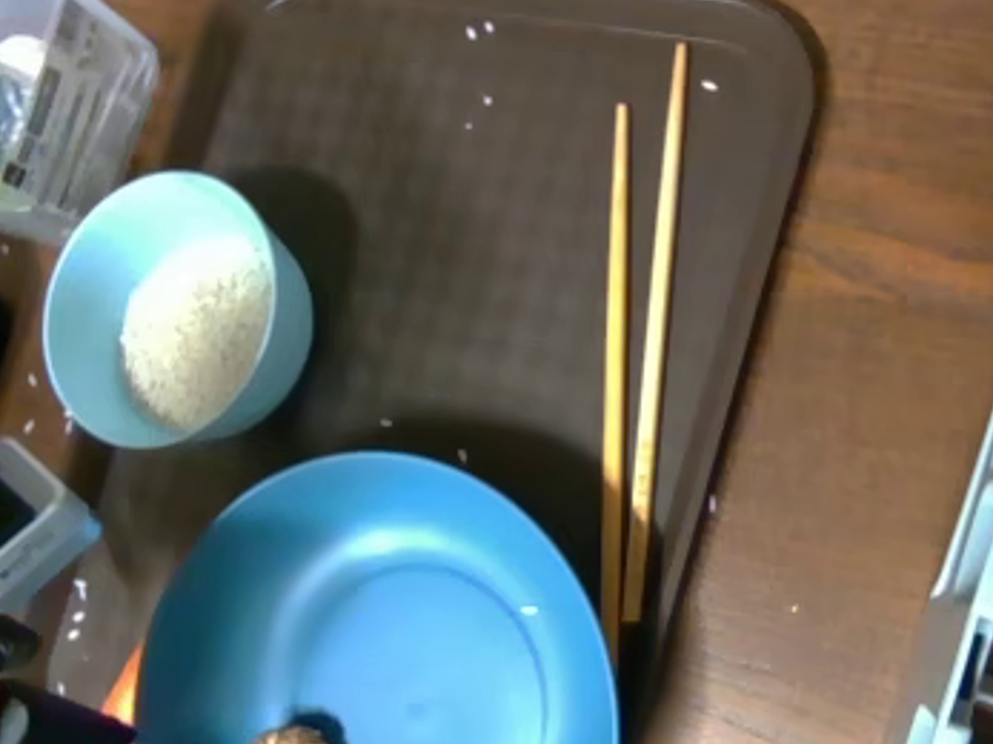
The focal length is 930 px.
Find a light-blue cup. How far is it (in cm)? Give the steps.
Location: (178, 210)
Endpoints: (67, 407), (270, 235)
Span in the image = √((270 − 67)² + (407 − 235)²) = 266 px
Real span ≈ 11.8 cm
Depth = focal length × real span / span in the image = 930 × 11.8 / 266 = 41.3 cm
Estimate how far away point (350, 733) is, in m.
0.392
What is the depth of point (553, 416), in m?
0.384
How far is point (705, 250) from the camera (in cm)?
37.5
